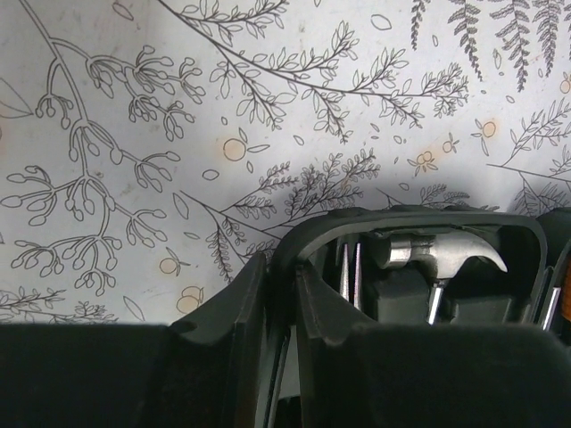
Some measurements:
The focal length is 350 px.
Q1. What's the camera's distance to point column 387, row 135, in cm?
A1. Around 16.0 cm

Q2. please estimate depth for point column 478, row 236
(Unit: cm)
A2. Around 16.2 cm

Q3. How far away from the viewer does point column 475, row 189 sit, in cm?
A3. Around 18.7 cm

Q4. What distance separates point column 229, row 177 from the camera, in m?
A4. Around 0.141 m

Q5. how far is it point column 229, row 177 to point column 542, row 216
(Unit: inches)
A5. Around 7.0 in

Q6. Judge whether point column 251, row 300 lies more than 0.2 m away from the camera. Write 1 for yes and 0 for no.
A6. 0

